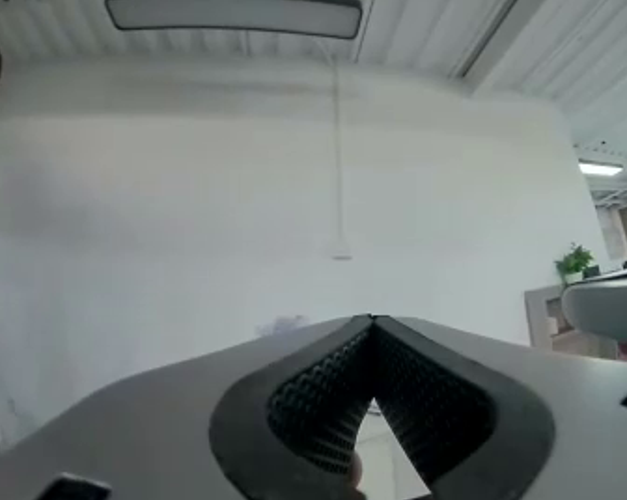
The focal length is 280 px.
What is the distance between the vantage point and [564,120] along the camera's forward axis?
1.666 meters

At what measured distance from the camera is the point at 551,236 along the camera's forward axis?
4.750ft

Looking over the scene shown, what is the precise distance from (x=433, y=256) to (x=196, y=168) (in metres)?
1.311

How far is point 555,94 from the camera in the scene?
1.612 m

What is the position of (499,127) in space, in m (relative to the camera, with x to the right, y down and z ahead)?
(1.316, -0.828, 1.583)

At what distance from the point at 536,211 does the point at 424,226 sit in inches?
33.73

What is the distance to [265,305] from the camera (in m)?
1.316

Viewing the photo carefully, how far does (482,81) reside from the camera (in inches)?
56.29

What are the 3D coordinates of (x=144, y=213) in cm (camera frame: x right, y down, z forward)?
(-84.5, -14.4, 135.6)

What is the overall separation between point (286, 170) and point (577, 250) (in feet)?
6.024

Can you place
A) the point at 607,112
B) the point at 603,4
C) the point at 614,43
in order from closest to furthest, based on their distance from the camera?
1. the point at 603,4
2. the point at 614,43
3. the point at 607,112

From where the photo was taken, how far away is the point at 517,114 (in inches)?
64.06

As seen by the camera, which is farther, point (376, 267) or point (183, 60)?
point (183, 60)

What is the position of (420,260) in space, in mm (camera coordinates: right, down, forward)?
(538, 68, 1383)

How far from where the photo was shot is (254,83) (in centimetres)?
153.4

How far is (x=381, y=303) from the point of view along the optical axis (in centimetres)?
133.8

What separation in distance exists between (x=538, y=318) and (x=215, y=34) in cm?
256.4

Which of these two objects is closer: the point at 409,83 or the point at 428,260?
the point at 428,260

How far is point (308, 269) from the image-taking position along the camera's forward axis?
1.352 meters

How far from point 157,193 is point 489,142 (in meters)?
2.035

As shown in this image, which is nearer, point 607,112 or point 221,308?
point 221,308

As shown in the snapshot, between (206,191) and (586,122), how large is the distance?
360.7 centimetres

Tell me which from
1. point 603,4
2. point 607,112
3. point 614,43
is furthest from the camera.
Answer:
point 607,112
